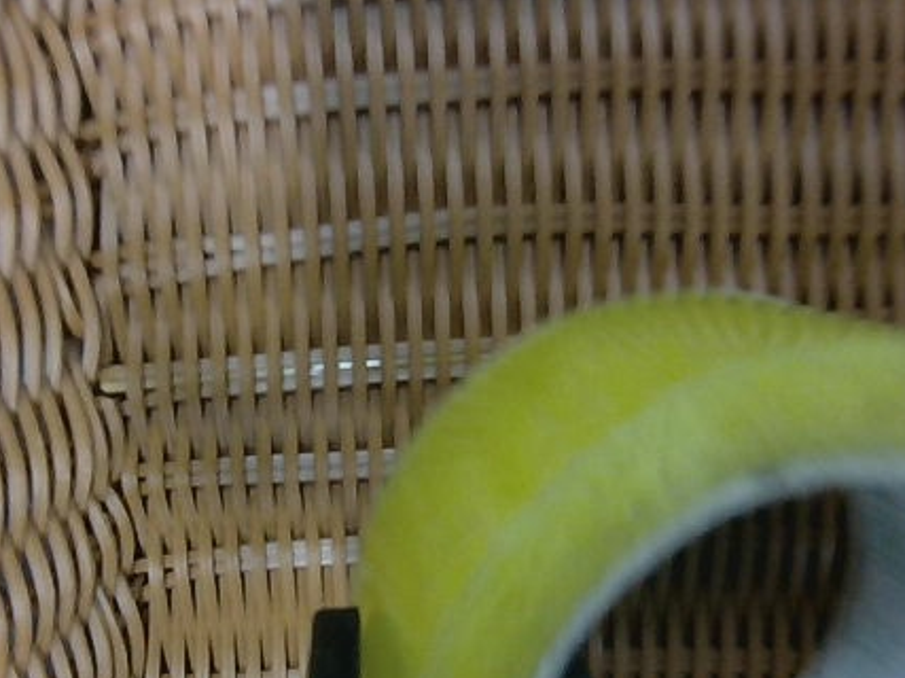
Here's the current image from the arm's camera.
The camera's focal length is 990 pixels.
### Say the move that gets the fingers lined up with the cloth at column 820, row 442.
not in view

